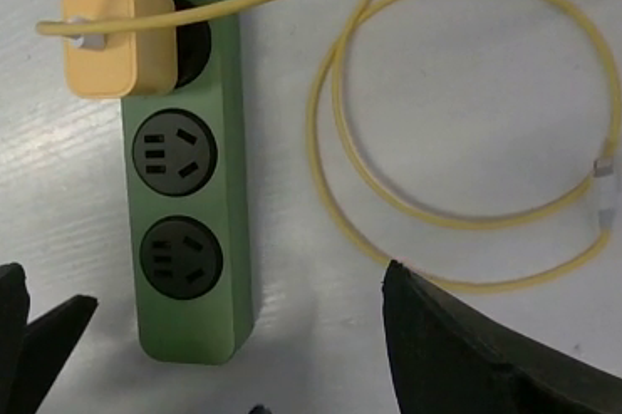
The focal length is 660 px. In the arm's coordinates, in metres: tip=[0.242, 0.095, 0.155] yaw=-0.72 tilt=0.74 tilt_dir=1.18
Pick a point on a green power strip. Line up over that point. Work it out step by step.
Green power strip: pixel (190, 237)
Spot straight below the gripper: (313, 184)
Error right in the picture: about -0.045 m
Error up in the picture: about -0.020 m
Picture right, in the arm's axes = (cos(yaw), sin(yaw)) = (cos(-0.72), sin(-0.72)) = (0.752, -0.659)
Picture up, in the arm's axes = (-sin(yaw), cos(yaw)) = (0.659, 0.752)
Move = error right * picture right + error up * picture up = -0.045 * (0.752, -0.659) + (-0.020) * (0.659, 0.752) = (-0.047, 0.015) m
New position = tip + move = (0.242, 0.095) + (-0.047, 0.015) = (0.195, 0.110) m
Distance to move = sqrt((-0.047)^2 + 0.015^2) = 0.049 m
Already lined up (within 0.02 m)? 0.049 >= 0.02, so no
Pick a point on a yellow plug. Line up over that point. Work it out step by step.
Yellow plug: pixel (123, 64)
Spot straight below the gripper: (313, 184)
Error right in the picture: about -0.053 m
Error up in the picture: about 0.050 m
Picture right, in the arm's axes = (cos(yaw), sin(yaw)) = (cos(-0.72), sin(-0.72)) = (0.752, -0.659)
Picture up, in the arm's axes = (-sin(yaw), cos(yaw)) = (0.659, 0.752)
Move = error right * picture right + error up * picture up = -0.053 * (0.752, -0.659) + 0.050 * (0.659, 0.752) = (-0.007, 0.073) m
New position = tip + move = (0.242, 0.095) + (-0.007, 0.073) = (0.235, 0.168) m
Distance to move = sqrt((-0.007)^2 + 0.073^2) = 0.073 m
Already lined up (within 0.02 m)? 0.073 >= 0.02, so no
